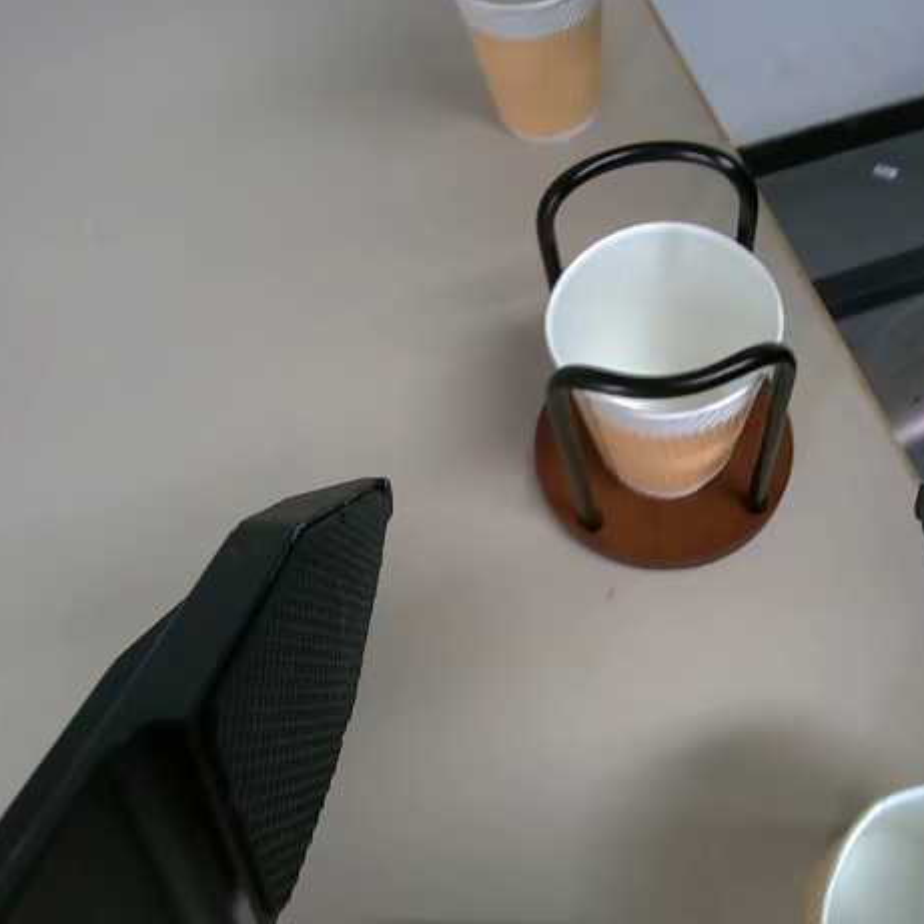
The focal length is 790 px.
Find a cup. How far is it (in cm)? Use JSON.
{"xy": [532, 13], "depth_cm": 32.2}
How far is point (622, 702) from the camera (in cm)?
29.5
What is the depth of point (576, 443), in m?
0.249
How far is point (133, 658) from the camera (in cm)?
6.5
